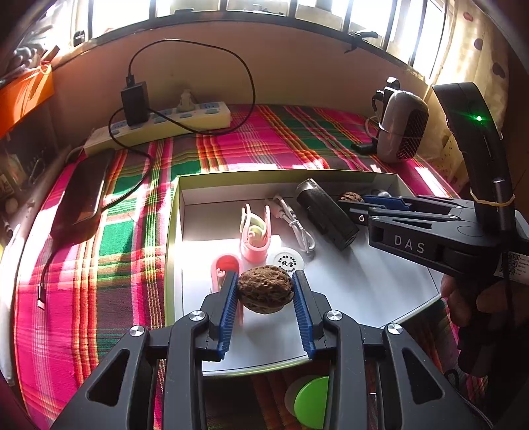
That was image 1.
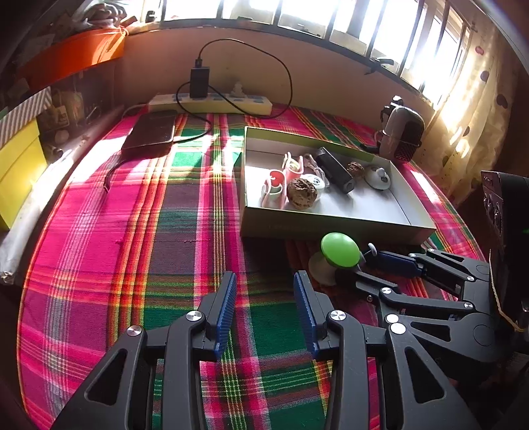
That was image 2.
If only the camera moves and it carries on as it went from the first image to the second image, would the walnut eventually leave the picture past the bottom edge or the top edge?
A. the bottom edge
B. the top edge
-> B. the top edge
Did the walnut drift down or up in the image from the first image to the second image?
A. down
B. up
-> B. up
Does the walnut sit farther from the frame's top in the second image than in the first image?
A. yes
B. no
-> B. no
